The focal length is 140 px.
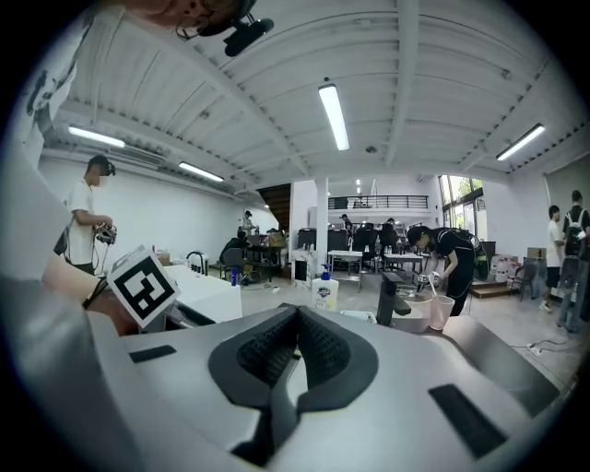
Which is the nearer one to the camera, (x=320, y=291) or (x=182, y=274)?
(x=320, y=291)

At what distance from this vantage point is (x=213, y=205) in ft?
16.70

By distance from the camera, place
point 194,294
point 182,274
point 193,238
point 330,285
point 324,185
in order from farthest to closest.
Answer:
point 193,238 → point 324,185 → point 182,274 → point 194,294 → point 330,285

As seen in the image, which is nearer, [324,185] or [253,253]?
[324,185]

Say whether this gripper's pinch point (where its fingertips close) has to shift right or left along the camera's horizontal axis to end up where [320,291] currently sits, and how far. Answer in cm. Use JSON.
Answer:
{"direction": "right", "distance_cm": 8.9}

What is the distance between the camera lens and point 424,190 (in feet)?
16.75

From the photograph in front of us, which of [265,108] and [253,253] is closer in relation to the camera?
[265,108]

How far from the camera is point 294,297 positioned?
2.74m

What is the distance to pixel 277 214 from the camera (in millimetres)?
5814

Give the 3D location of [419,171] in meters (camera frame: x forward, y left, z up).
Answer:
(2.623, -3.055, 1.613)

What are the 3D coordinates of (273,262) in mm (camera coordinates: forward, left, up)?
(4330, 746, -808)

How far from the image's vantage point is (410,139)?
197.4 cm

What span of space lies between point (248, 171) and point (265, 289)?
3428 mm

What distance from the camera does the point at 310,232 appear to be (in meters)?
3.99

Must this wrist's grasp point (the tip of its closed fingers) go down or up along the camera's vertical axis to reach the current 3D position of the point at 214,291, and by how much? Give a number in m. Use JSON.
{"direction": "down", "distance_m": 0.490}

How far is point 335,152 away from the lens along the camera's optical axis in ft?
9.55

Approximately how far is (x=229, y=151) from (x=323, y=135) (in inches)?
87.10

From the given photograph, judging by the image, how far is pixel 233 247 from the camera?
3.50 meters

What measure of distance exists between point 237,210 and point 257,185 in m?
2.30

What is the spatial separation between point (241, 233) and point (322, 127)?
317.6 centimetres

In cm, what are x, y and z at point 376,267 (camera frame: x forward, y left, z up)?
(344.3, -215.3, -84.2)

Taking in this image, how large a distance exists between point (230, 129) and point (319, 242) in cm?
322.5

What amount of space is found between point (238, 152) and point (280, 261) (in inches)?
125.11

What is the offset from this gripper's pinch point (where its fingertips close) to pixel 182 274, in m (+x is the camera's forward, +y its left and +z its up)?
(1.468, 1.558, -0.463)

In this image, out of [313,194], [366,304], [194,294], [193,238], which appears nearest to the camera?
[194,294]

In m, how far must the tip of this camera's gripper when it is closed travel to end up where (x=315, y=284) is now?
0.41

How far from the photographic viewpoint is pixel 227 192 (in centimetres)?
513.7
